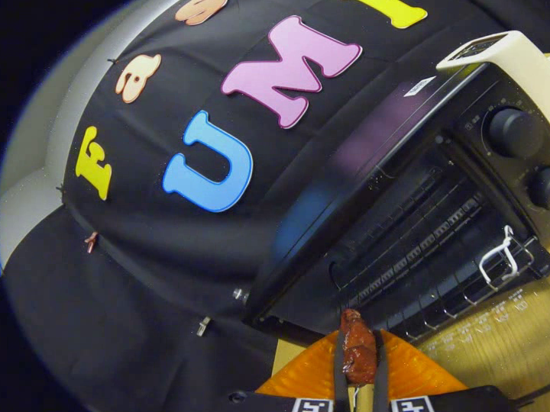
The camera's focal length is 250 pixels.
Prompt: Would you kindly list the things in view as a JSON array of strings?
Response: ["black toaster oven", "oven rack", "control knobs", "reddish-brown food-like item", "gripper with orange fingers", "black-and-white square markers", "colourful letters", "black cloth", "small clips", "wooden surface"]

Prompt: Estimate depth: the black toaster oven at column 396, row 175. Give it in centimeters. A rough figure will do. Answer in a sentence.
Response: The image puts the black toaster oven at column 396, row 175 at a depth of 14 centimeters.

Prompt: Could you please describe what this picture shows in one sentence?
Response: A gripper with orange fingers holds a reddish-brown, food-like item in front of an open black toaster oven, with colourful letters on a black cloth behind it.

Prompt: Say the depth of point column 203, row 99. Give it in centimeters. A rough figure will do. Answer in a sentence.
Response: Point column 203, row 99 appears at a camera distance of 72 centimeters.

